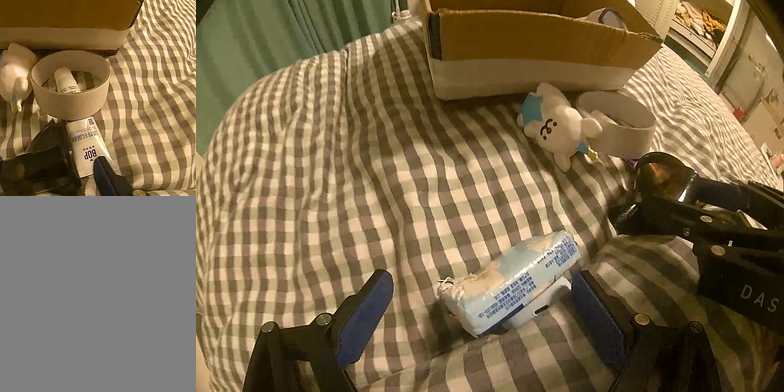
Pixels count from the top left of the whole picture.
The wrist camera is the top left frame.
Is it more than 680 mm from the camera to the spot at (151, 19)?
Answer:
No
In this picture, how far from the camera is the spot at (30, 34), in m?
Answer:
0.172 m.
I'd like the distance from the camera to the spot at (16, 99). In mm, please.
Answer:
Its depth is about 159 mm.
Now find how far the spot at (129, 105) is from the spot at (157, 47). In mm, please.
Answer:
I get 110 mm.
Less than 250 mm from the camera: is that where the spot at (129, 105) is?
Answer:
Yes
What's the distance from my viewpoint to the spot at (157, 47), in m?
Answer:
Approximately 0.243 m.
